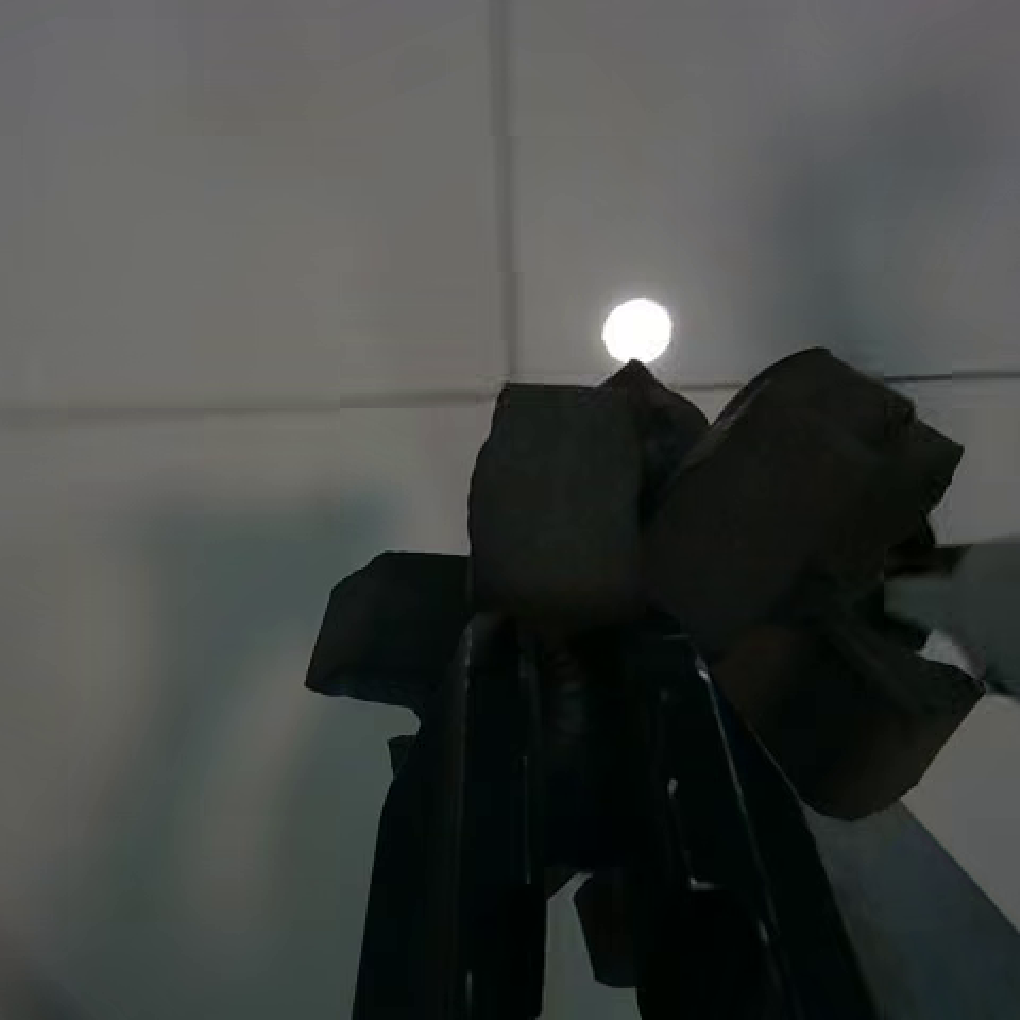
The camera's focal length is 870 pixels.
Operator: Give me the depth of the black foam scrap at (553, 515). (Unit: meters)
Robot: 0.106 meters
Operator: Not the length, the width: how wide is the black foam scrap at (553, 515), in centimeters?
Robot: 2.1 centimeters
